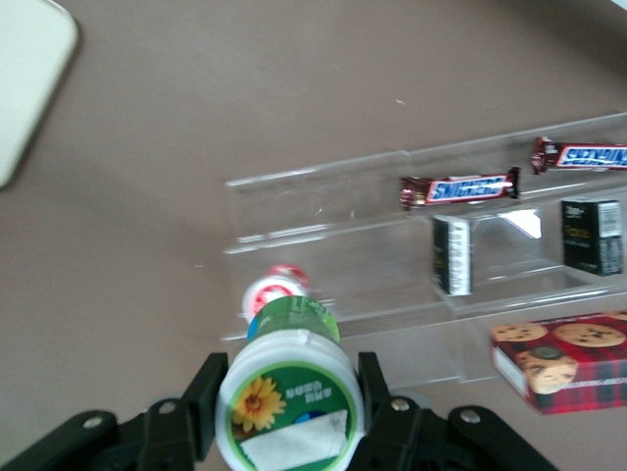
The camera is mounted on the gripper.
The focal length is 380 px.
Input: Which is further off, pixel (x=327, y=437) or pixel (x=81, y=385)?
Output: Pixel (x=81, y=385)
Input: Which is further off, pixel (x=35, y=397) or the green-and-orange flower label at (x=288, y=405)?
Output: Pixel (x=35, y=397)
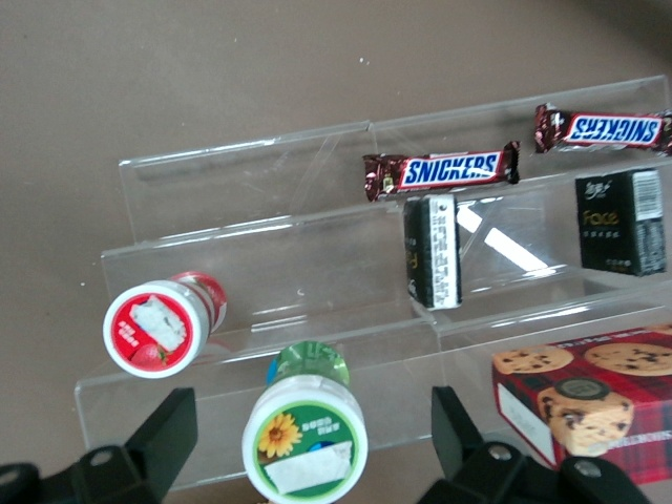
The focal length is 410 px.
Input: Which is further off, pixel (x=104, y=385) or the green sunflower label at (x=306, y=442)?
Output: Pixel (x=104, y=385)
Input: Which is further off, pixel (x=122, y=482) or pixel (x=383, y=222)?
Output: Pixel (x=383, y=222)
